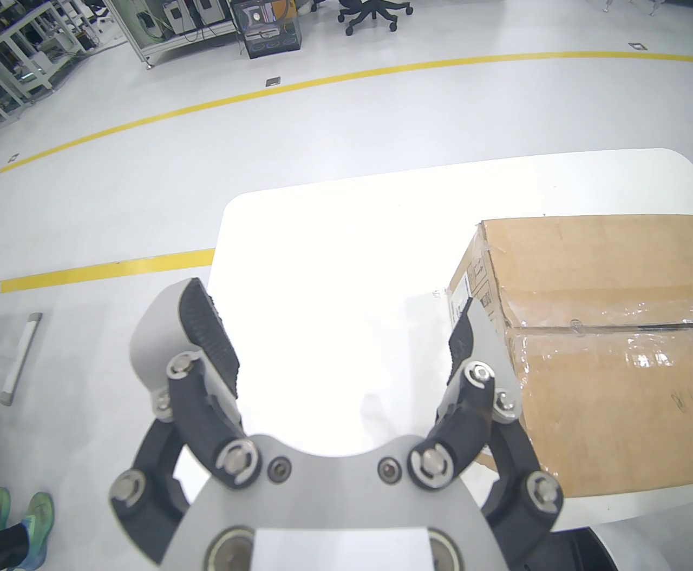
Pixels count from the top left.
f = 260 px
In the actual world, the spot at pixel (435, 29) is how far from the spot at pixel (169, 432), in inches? 124.0 in
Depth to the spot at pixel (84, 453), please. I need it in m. 0.939 m
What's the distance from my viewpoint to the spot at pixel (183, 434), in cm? 6.7 cm
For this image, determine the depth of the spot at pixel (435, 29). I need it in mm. 2060 mm
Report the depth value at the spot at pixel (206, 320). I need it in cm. 10.4 cm
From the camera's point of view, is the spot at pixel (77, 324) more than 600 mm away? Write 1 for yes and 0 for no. 1
